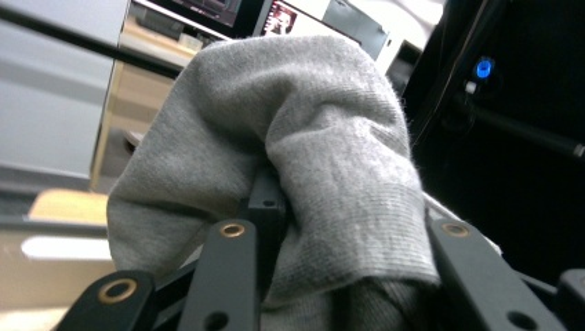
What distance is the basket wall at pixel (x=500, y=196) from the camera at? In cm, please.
I can't find the basket wall in this picture.
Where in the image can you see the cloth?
(x=311, y=138)
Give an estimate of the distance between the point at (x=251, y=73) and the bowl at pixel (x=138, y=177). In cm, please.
I'd need a view that shows the bowl, and this one doesn't.
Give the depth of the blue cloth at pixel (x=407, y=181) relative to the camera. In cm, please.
I don't see the blue cloth anywhere in the frame.
